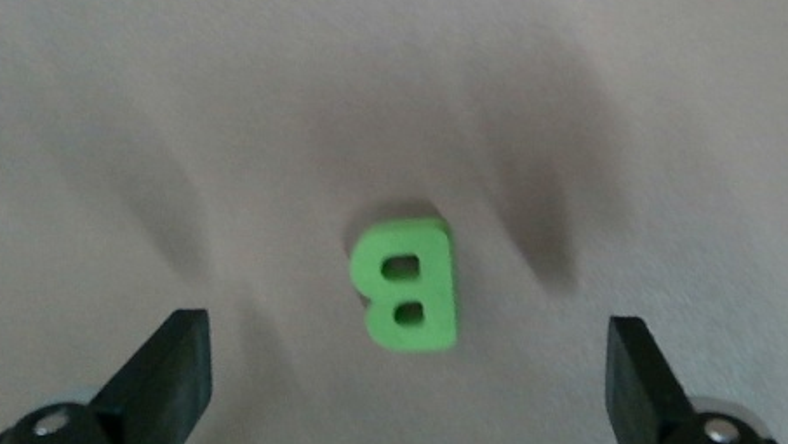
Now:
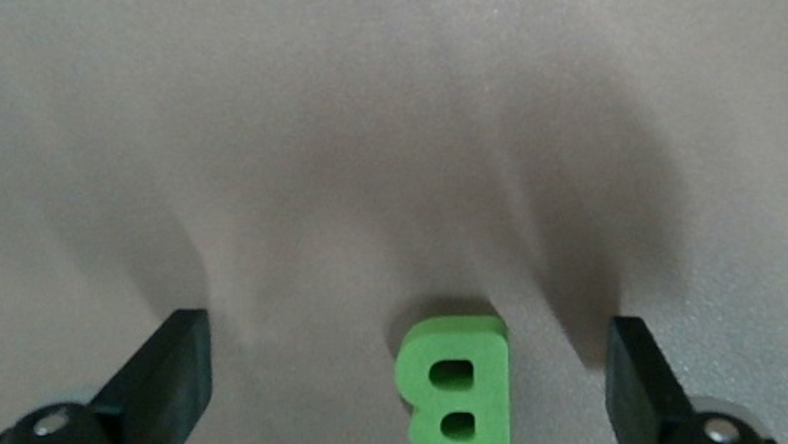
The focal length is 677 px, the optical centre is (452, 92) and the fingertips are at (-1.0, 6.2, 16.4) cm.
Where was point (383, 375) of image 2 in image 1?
[340, 272]
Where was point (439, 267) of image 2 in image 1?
[389, 178]
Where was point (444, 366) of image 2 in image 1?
[393, 261]
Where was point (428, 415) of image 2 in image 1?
[382, 306]
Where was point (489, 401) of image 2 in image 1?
[435, 291]
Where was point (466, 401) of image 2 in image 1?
[414, 291]
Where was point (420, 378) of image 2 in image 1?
[372, 273]
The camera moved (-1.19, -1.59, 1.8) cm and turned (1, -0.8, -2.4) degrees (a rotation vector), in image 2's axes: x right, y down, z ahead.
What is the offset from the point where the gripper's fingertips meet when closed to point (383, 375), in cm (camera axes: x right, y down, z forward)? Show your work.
Same point in image 1: (340, 272)
Lens distortion: small
With the camera's turn undone = (340, 272) rotated by (-1, 0.8, 2.4) degrees = (341, 280)
Disparity in y = 280 - 375 = -95 px
Pixels from centre = 280 - 92 = 188 px
Depth = (focal length * move down - pixels from centre * move ahead) / disparity = (677 * (-1.59) - 188 * 1.8) / (-95) = (-1076.43 - 338.4) / (-95) = -1414.83 / (-95) = 14.9 cm
Right of the camera = (x - centre x) * depth / focal length = (383 - 452) * 14.9 / 677 = -1.5 cm
Down from the camera = (y - centre y) * depth / focal length = (375 - 92) * 14.9 / 677 = 6.2 cm
Offset = (right, down, depth) - fingertips = (-1.5, 6.2, 14.9) - (-1.0, 6.2, 16.4) = (-0.5, 0.0, -1.5) cm
Would closing now pinch that exact spot? yes
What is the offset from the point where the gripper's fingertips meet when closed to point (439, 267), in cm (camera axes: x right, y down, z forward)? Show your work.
Same point in image 1: (389, 178)
Lens distortion: small
With the camera's turn undone = (389, 178) rotated by (-1, 0.8, 2.4) degrees = (395, 187)
Disparity in y = 187 - 267 = -80 px
Pixels from centre = 187 - 92 = 95 px
Depth = (focal length * move down - pixels from centre * move ahead) / disparity = (677 * (-1.59) - 95 * 1.8) / (-80) = (-1076.43 - 171) / (-80) = -1247.43 / (-80) = 15.6 cm
Right of the camera = (x - centre x) * depth / focal length = (439 - 452) * 15.6 / 677 = -0.3 cm
Down from the camera = (y - centre y) * depth / focal length = (267 - 92) * 15.6 / 677 = 4.0 cm
Offset = (right, down, depth) - fingertips = (-0.3, 4.0, 15.6) - (-1.0, 6.2, 16.4) = (0.7, -2.2, -0.8) cm
Would closing now pinch that exact spot? no
